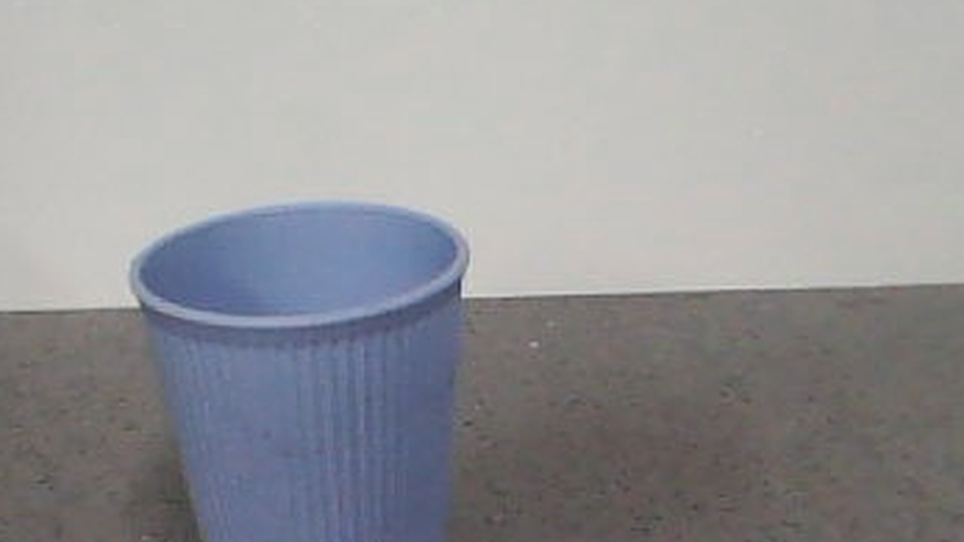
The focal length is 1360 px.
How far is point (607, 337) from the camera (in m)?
0.533
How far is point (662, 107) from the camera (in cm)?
53.9
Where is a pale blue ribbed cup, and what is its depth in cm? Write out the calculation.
Location: (304, 426)
Opposite edges: (173, 429), (450, 448)
Size in the image = sqrt((450 - 173)^2 + (448 - 429)^2) = 278 px
Physical size ≈ 6.7 cm
Depth = focal length * physical size / size in the image = 1360 * 6.7 / 278 = 32.8 cm
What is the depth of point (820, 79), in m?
0.528
